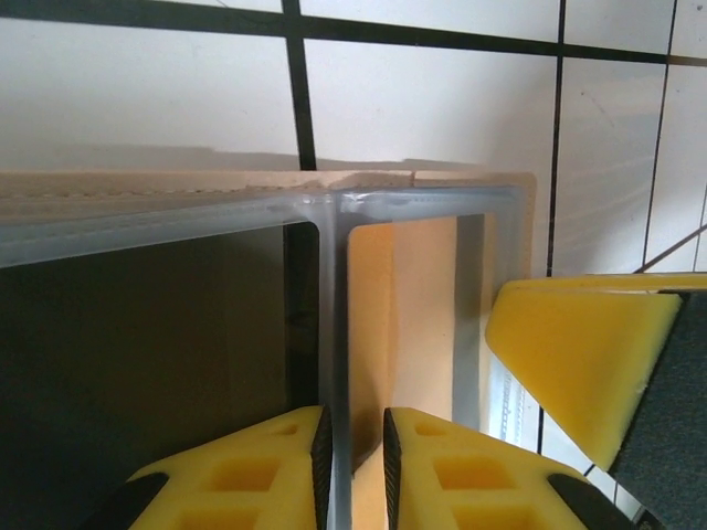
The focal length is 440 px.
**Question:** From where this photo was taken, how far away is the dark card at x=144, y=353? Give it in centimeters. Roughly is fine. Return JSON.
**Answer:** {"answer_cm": 7}

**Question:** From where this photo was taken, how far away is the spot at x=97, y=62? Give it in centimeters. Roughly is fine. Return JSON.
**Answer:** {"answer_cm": 6}

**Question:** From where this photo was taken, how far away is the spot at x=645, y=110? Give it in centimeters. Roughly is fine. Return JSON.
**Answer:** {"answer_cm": 19}

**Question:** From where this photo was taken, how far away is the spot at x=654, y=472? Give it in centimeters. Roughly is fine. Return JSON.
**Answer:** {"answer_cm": 8}

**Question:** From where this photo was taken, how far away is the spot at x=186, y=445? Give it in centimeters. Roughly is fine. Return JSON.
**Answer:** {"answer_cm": 7}

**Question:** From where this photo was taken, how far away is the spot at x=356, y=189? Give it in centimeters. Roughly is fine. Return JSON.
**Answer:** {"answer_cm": 9}

